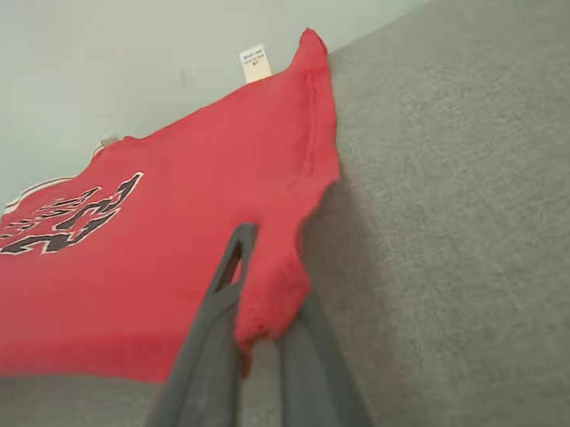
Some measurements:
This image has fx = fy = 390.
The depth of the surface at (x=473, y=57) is 9 inches.
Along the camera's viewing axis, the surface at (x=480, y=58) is 9 inches out.
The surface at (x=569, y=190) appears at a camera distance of 5 inches.
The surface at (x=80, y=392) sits 7 inches from the camera.
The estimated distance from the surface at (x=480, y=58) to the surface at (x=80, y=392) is 11 inches.
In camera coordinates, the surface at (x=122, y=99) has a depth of 20 inches.
